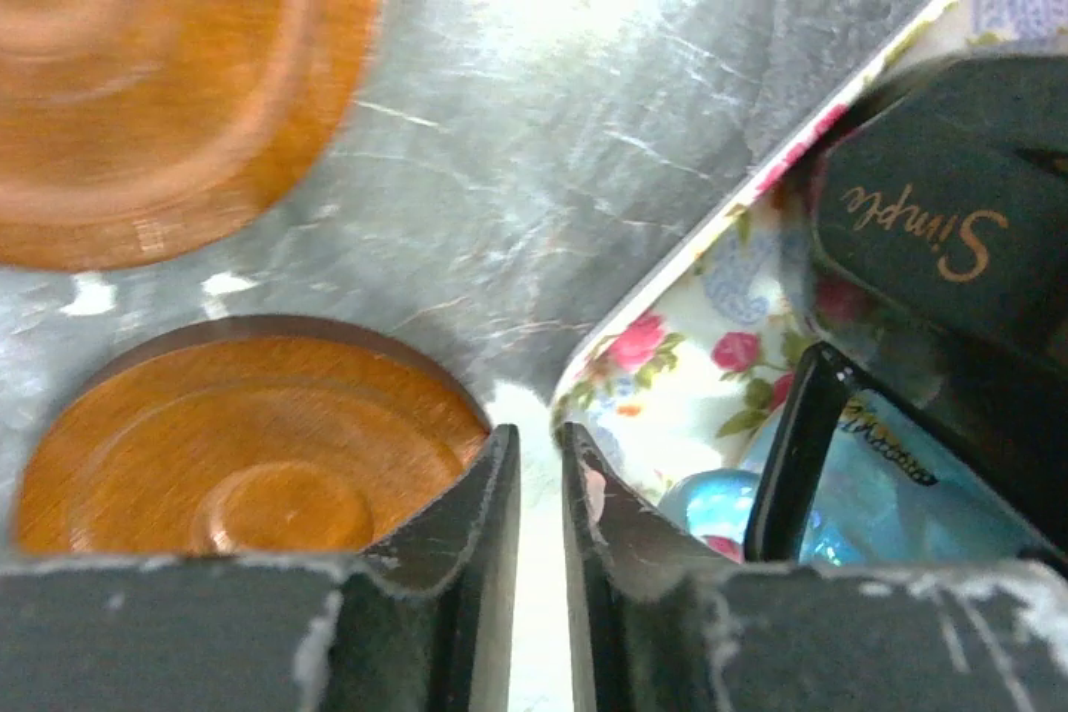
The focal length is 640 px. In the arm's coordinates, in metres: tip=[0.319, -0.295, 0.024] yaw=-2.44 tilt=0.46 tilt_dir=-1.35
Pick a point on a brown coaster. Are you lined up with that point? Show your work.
Brown coaster: at (267, 433)
Spot straight below the gripper: (525, 403)
Offset right in the image ≈ -0.059 m
Offset up in the image ≈ 0.006 m, after correcting for the viewing angle (in raw pixels, the point is below the landing spot)
Image right, in the arm's axes = (cos(yaw), sin(yaw)) = (cos(-2.44), sin(-2.44)) = (-0.764, -0.645)
Image up, in the arm's axes = (-sin(yaw), cos(yaw)) = (0.645, -0.764)
Move = offset right · image right + offset up · image up = -0.059 · (-0.764, -0.645) + 0.006 · (0.645, -0.764) = (0.049, 0.033) m
New position = tip + move = (0.319, -0.295) + (0.049, 0.033) = (0.368, -0.262) m
Length of the move = √(0.049² + 0.033²) = 0.059 m
Lined up (within 0.02 m)? 0.059 ≥ 0.02, so no
